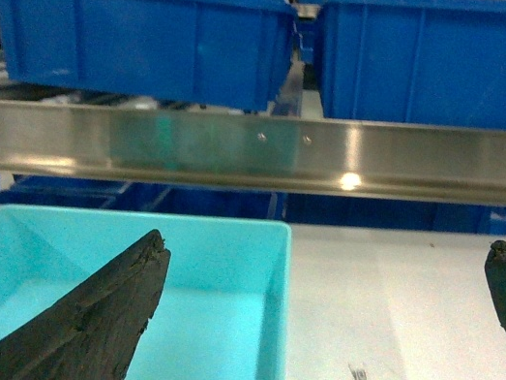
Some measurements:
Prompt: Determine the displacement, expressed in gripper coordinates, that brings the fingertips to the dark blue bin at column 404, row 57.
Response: right: 0.123 meters, down: 0.062 meters, forward: 0.389 meters

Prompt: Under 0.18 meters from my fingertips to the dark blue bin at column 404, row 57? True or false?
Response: false

